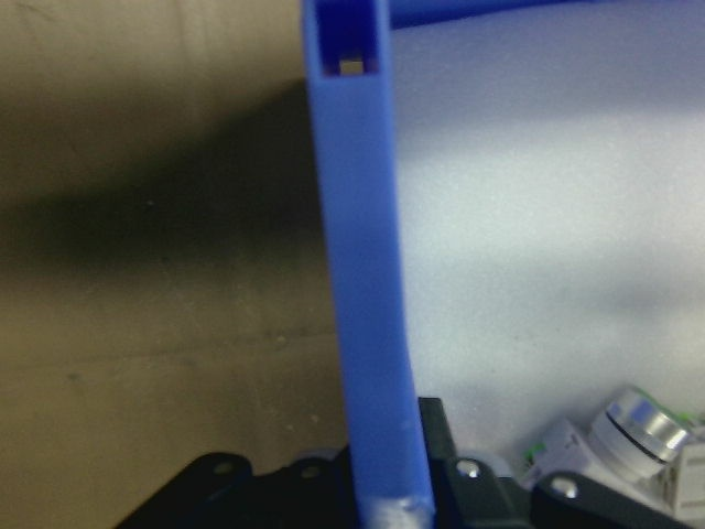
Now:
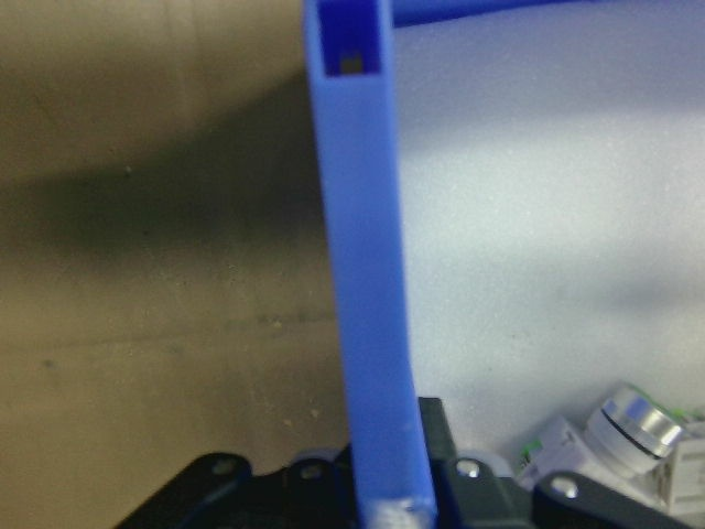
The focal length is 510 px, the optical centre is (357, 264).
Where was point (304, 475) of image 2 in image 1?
on the gripper
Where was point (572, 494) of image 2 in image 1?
on the gripper
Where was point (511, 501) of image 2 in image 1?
on the gripper
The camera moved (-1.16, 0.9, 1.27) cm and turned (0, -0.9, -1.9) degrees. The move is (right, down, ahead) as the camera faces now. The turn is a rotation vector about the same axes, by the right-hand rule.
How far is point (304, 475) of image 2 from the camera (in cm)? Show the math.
In image 1: it moves with the camera, so can't triangulate
Estimated depth ≈ 11.1 cm
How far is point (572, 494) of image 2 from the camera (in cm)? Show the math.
In image 1: it moves with the camera, so can't triangulate
Estimated depth ≈ 10.2 cm
